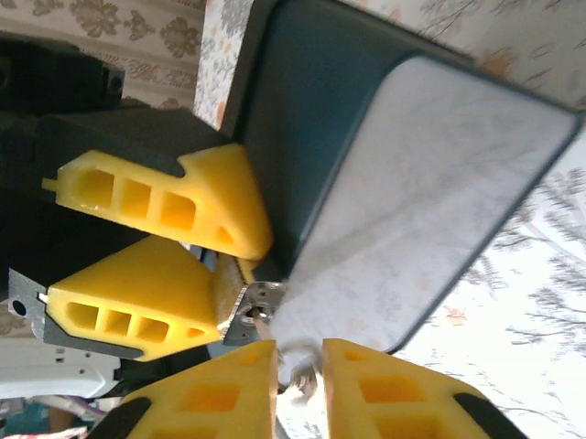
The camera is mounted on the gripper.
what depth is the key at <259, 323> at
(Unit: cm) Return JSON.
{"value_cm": 11.1}

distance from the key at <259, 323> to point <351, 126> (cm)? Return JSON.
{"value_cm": 6.4}

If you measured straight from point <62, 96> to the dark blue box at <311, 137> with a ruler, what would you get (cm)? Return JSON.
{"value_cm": 8.5}

